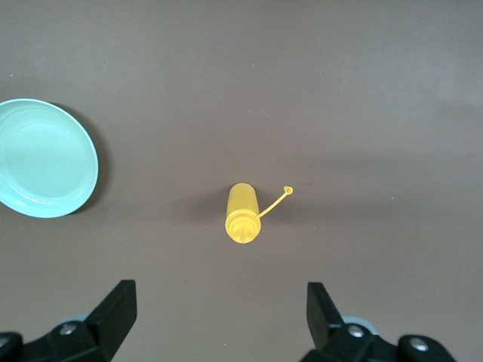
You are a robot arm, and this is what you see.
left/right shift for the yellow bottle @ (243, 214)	13 mm right
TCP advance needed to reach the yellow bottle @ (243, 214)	220 mm
